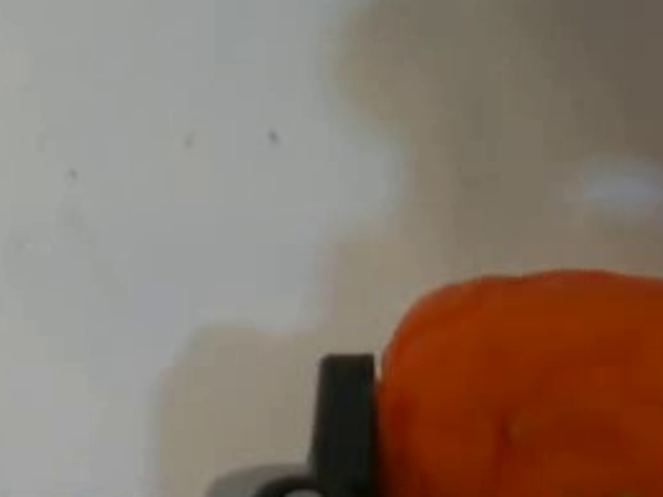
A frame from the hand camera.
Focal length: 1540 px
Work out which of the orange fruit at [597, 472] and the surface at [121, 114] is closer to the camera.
The orange fruit at [597, 472]
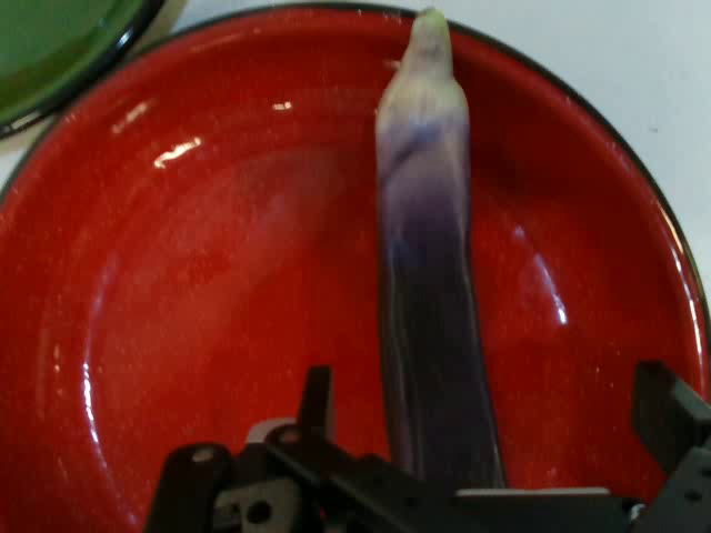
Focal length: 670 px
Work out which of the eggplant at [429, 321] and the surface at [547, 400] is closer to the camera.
The eggplant at [429, 321]
